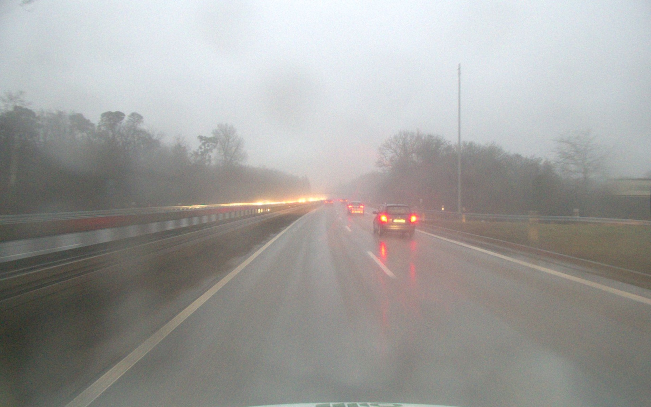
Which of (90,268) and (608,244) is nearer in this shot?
(90,268)

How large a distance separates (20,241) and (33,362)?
1.64 metres

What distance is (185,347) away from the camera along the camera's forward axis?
588cm

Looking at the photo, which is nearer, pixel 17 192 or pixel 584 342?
pixel 584 342

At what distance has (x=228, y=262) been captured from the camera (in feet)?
44.4

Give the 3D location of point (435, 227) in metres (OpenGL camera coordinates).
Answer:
(4.47, -1.10, -23.30)

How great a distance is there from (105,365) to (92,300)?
3.25 metres

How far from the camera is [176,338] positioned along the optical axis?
20.9 feet

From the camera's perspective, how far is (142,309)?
7.50 meters

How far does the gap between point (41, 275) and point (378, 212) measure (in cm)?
1816

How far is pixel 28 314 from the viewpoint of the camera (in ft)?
24.9

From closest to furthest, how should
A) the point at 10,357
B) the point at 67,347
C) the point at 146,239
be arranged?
the point at 10,357, the point at 67,347, the point at 146,239

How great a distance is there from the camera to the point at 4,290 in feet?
17.5

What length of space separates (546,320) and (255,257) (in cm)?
894

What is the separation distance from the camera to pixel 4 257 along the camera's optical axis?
5804mm

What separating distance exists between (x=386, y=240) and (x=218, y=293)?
1487 centimetres

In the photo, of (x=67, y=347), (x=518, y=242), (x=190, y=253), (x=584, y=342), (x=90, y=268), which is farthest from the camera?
(x=518, y=242)

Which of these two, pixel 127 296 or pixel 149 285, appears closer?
pixel 127 296

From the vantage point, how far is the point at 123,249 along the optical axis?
384 inches

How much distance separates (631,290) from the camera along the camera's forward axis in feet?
32.6

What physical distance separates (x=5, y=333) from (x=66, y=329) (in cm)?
61

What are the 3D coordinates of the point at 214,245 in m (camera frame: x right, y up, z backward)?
(-3.77, -1.38, -17.71)

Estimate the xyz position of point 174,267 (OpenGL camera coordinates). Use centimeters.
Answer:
(-351, -144, -1233)
